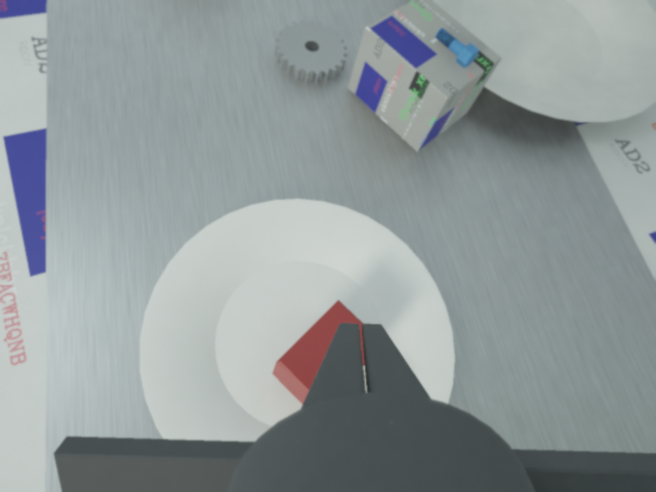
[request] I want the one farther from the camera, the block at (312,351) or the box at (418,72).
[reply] The farther one is the box.
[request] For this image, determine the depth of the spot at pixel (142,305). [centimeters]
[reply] Somewhere near 27.2 cm.
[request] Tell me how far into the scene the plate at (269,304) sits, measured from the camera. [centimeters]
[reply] Roughly 28.0 cm from the viewpoint.
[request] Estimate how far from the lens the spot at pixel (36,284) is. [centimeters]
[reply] Roughly 26.8 cm from the viewpoint.
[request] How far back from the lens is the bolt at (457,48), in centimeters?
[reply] It's about 30.7 cm away.
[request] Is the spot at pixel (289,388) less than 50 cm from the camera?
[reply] Yes.
